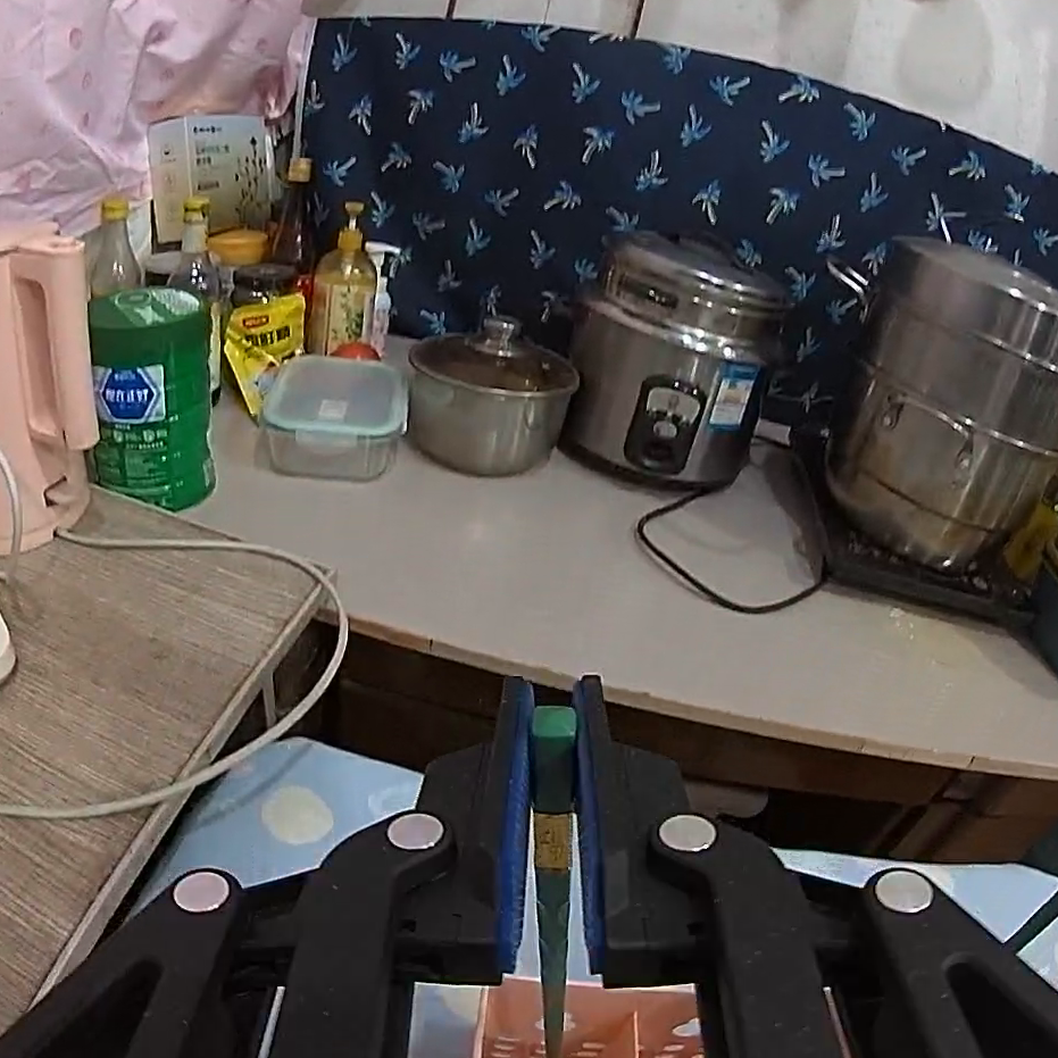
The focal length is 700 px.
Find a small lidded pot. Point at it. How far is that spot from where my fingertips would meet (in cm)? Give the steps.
Where the fingertips would meet: at (551, 696), depth ≈ 13.1 cm
Small lidded pot: at (489, 402), depth ≈ 69.3 cm
Ahead = object depth - fingertip depth = 69.3 - 13.1 = 56.2 cm
Right of the fingertips ≈ -6.3 cm
Down from the fingertips ≈ -14.6 cm
Total distance = √(ahead² + right² + down²) = √(56.2² + (-6.3)² + (-14.6)²) = 58.4 cm
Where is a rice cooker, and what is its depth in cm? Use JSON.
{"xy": [682, 363], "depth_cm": 71.2}
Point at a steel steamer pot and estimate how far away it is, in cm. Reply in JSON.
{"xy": [972, 408], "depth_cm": 58.9}
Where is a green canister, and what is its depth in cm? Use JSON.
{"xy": [150, 397], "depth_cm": 50.9}
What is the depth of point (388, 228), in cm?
100.1
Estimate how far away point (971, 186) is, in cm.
78.3
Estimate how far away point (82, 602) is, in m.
0.42
